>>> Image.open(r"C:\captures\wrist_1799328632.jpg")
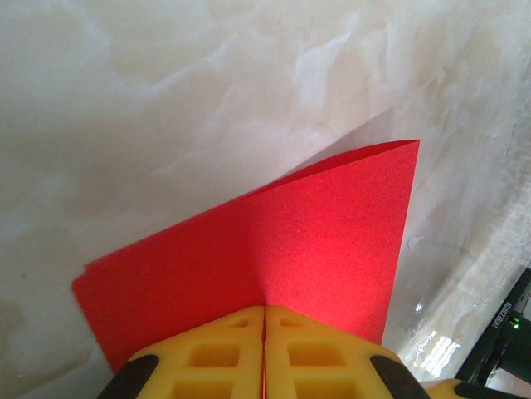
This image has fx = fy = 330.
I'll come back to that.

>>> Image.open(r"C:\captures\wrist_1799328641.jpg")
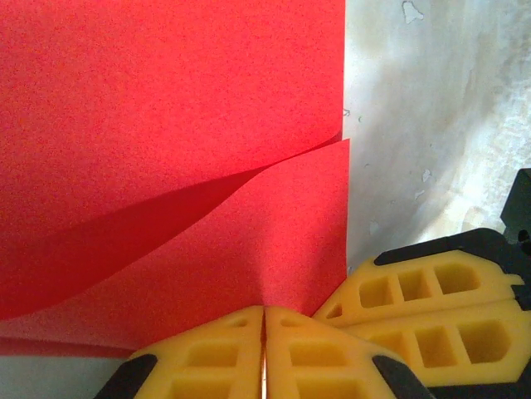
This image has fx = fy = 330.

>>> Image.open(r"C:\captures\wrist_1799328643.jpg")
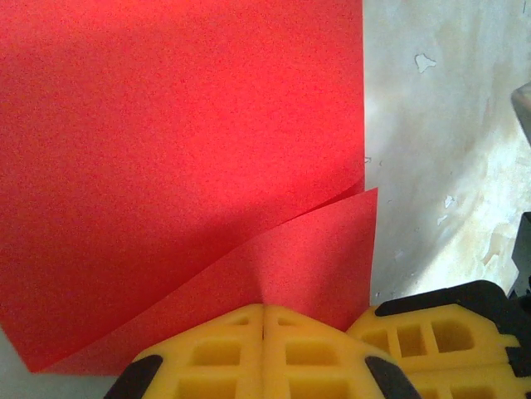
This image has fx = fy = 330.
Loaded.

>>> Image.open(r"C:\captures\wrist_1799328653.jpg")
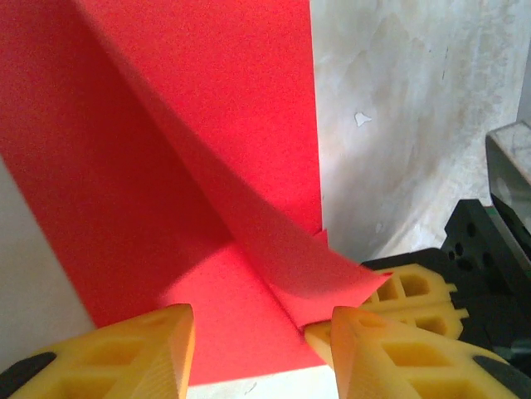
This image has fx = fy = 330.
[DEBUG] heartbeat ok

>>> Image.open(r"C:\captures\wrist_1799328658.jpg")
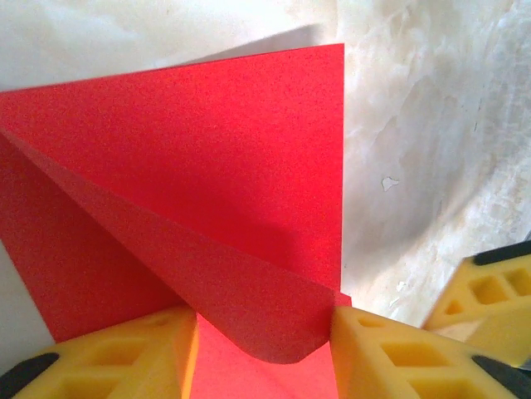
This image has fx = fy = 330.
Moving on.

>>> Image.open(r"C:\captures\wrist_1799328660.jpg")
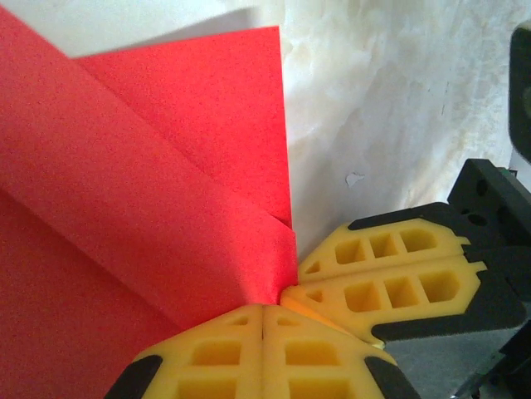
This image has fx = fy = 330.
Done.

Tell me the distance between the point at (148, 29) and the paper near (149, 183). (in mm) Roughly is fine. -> 32
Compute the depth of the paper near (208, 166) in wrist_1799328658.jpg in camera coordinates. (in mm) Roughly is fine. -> 84
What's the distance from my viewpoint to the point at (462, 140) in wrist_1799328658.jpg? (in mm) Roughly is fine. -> 208
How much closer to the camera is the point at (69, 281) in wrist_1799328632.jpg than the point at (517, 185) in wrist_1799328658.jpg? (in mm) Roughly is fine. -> 288
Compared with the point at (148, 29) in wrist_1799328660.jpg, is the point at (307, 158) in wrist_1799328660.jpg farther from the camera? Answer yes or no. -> Yes.
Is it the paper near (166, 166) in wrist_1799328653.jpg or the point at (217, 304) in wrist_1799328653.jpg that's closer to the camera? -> paper near (166, 166) in wrist_1799328653.jpg
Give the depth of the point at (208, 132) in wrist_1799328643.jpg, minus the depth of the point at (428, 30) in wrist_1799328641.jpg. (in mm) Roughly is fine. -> -52
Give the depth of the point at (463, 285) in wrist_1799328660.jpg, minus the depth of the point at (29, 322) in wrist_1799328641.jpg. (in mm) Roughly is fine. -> 42
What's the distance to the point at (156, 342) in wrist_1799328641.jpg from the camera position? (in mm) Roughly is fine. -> 69
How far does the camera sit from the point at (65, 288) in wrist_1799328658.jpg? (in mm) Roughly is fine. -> 68
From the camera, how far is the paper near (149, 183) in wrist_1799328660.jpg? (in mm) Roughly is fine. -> 69
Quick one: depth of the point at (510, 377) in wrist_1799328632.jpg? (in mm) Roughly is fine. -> 363
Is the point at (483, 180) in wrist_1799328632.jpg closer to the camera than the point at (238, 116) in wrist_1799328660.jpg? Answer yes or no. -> No.
